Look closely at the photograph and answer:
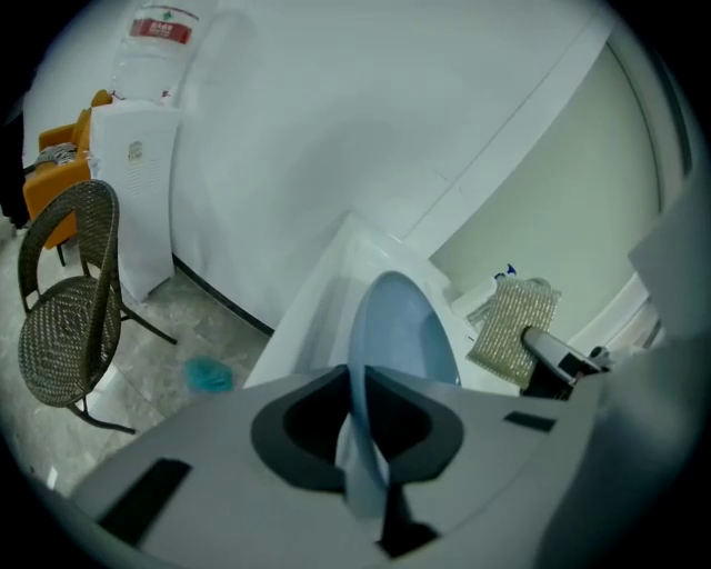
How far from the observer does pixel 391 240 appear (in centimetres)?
43.8

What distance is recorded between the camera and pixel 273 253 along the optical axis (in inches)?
21.20

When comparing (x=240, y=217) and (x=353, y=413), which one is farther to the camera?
(x=240, y=217)

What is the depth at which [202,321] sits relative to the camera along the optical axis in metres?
0.688

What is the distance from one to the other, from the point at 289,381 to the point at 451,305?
48.1cm

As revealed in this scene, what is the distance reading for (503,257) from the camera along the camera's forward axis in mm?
535

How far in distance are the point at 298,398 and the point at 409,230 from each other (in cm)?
44.6

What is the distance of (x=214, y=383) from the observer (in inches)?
21.71

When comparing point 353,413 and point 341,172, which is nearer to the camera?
point 353,413

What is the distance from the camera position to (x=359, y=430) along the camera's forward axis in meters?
0.086

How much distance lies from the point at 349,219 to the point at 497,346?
1.212 ft

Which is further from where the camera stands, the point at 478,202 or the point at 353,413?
the point at 478,202

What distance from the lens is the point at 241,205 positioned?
453 millimetres

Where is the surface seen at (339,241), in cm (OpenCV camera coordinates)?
(-2.7, -7.6, 28.4)

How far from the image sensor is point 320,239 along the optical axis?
0.482 metres

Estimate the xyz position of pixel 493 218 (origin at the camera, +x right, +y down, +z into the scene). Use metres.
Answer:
(0.492, -0.239, 0.471)

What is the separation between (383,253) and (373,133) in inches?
11.57

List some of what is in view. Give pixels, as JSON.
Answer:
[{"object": "round dark wicker chair", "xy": [64, 322]}]
